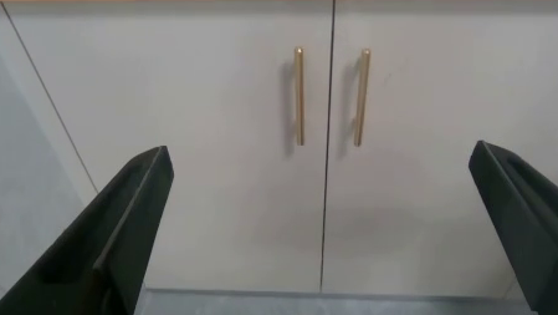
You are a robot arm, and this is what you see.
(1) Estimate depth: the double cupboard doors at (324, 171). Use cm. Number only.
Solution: 60.7
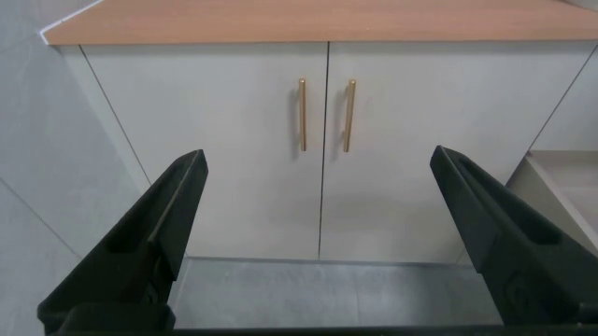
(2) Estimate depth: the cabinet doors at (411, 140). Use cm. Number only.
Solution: 55.1
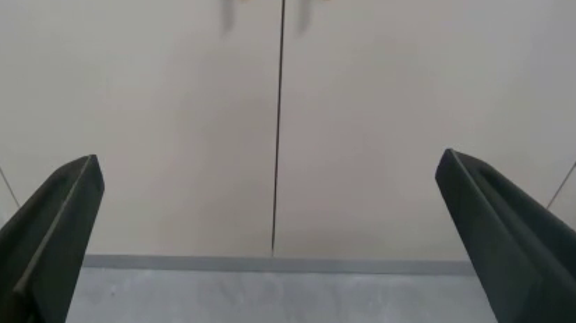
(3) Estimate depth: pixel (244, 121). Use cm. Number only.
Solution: 55.0
